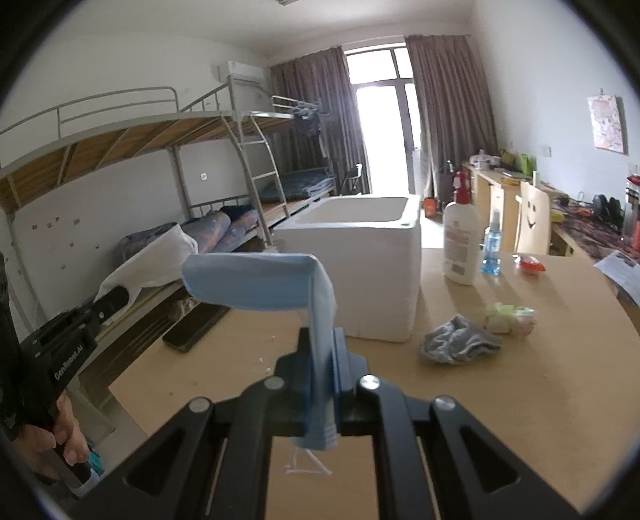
Operator: I want to know how far the blue face mask located at x=260, y=286 is from the white lotion bottle located at x=460, y=240. In cm, please. Tell me briefly.
Robot: I get 36 centimetres.
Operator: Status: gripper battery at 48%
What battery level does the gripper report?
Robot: 48%
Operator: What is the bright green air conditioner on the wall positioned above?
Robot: The air conditioner is white; it's above the bunk beds.
Operator: Is the red packet located at x=530, y=264 less than 17 centimetres away from where the picture was taken? Answer yes or no.
Robot: No.
Operator: How far off is the spot at pixel x=373, y=309 from whoever took this picture (cm)? Tell me briefly.
Robot: The depth is 29 centimetres.
Operator: Distance, the grey crumpled cloth located at x=456, y=344 to the dark phone located at x=196, y=328 (cm)? Tell me briefly.
Robot: approx 41 centimetres
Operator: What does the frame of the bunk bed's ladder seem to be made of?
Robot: Metal
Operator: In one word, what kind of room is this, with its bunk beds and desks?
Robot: Dormitory
